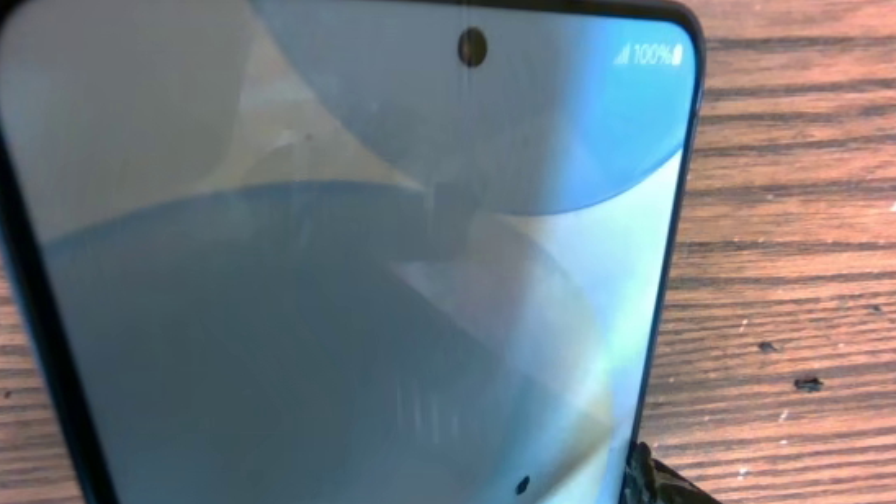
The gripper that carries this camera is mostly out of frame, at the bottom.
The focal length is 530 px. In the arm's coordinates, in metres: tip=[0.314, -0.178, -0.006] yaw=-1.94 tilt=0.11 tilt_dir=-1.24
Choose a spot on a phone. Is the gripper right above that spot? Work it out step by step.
Phone: at (331, 195)
Spot straight below the gripper: (445, 481)
Error right in the picture ≈ -0.015 m
Error up in the picture ≈ 0.053 m
Picture right, in the arm's axes = (cos(yaw), sin(yaw)) = (cos(-1.94), sin(-1.94)) = (-0.361, -0.933)
Picture up, in the arm's axes = (-sin(yaw), cos(yaw)) = (0.933, -0.361)
Move = error right · picture right + error up · picture up = -0.015 · (-0.361, -0.933) + 0.053 · (0.933, -0.361) = (0.055, -0.005) m
New position = tip + move = (0.314, -0.178) + (0.055, -0.005) = (0.369, -0.183) m
Length of the move = √(0.055² + (-0.005)²) = 0.055 m
Lined up (within 0.02 m)? 0.055 ≥ 0.02, so no
